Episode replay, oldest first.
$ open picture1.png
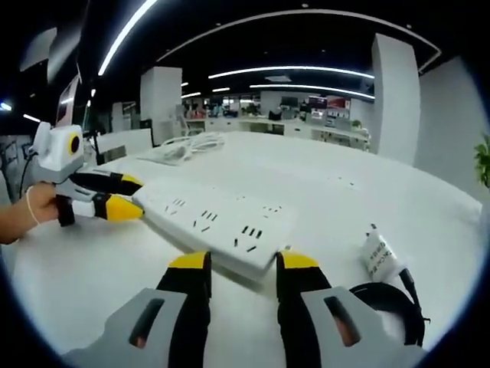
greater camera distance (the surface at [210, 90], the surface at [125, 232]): the surface at [210, 90]
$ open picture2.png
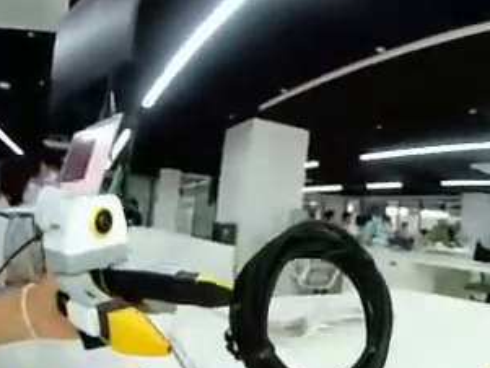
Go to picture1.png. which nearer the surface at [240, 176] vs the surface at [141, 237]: the surface at [141, 237]
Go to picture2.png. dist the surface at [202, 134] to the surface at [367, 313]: 231 inches
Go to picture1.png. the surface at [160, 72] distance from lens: 129 inches
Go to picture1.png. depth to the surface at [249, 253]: 5 inches
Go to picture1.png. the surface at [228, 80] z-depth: 171 inches
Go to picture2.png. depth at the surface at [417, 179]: 184 inches
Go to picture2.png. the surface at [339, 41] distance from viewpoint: 126 inches
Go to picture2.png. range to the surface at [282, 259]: 6 inches
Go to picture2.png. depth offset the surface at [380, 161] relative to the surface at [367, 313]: 189 inches
